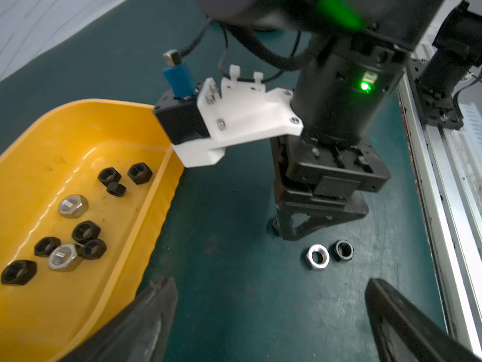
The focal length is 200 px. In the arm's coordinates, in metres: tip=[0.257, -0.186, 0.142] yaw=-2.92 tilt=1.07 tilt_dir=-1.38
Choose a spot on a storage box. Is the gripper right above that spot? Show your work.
Storage box: at (79, 106)
Spot straight below the gripper: (264, 308)
Error right in the picture ≈ -0.234 m
Error up in the picture ≈ 0.195 m
Picture right, in the arm's axes = (cos(yaw), sin(yaw)) = (cos(-2.92), sin(-2.92)) = (-0.976, -0.220)
Picture up, in the arm's axes = (-sin(yaw), cos(yaw)) = (0.220, -0.976)
Move = error right × picture right + error up × picture up = -0.234 × (-0.976, -0.220) + 0.195 × (0.220, -0.976) = (0.271, -0.139) m
New position = tip + move = (0.257, -0.186) + (0.271, -0.139) = (0.528, -0.325) m
Distance to move = √(0.271² + (-0.139)²) = 0.305 m
Lined up (within 0.02 m)? 0.305 ≥ 0.02, so no
